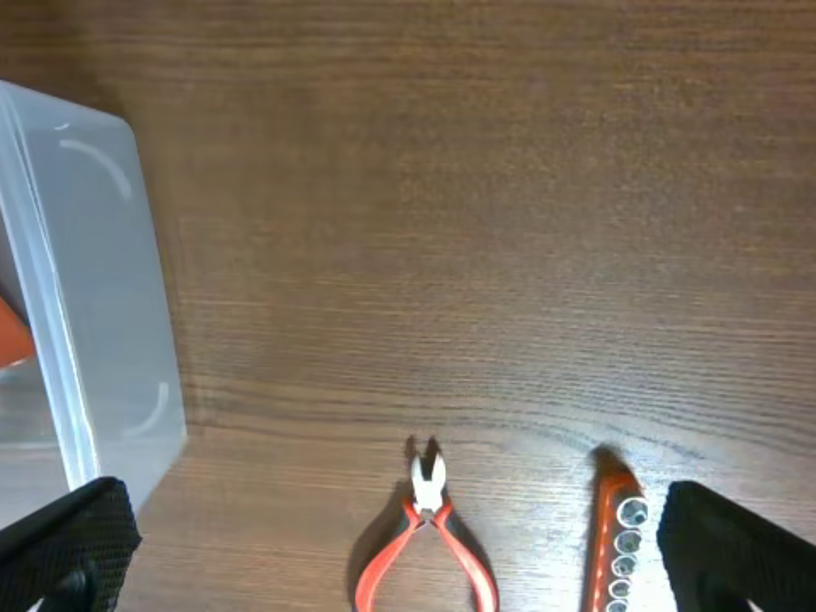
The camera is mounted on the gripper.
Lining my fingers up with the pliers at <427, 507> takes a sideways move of 0.7 in right.
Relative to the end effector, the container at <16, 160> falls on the left.
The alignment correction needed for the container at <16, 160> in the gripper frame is 4.2 in left and 1.7 in up.
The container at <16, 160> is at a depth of 6.1 in.
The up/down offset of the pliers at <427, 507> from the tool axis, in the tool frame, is 5.4 in down.
